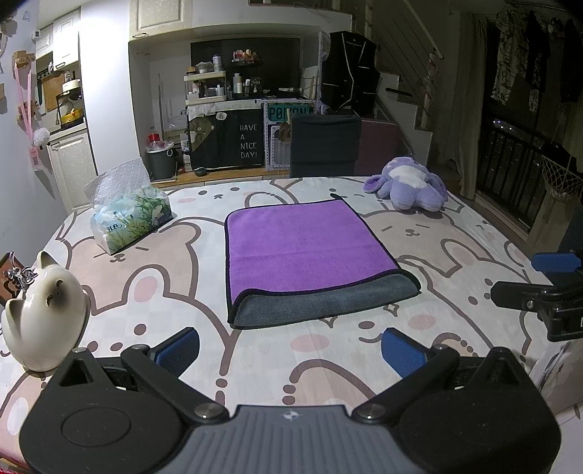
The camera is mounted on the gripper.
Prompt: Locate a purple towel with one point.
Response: (302, 247)

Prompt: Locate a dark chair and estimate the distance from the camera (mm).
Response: (324, 144), 1350 mm

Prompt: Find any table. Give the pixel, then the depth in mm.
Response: (476, 255), 505 mm

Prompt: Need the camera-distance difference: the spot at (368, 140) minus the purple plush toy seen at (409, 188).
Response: By about 1349 mm.

